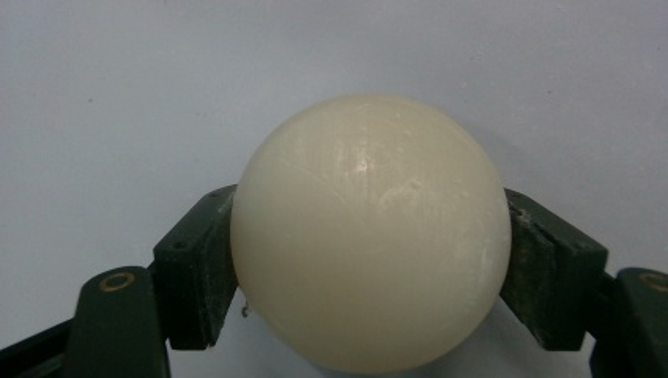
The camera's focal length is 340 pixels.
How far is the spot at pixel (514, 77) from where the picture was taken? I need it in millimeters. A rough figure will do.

111

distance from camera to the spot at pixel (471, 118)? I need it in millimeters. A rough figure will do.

111

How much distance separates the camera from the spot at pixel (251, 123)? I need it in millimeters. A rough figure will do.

124

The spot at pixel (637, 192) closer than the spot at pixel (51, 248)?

Yes.

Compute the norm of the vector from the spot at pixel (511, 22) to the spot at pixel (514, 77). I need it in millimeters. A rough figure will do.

21

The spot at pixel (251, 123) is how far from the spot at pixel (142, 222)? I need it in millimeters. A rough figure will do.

53

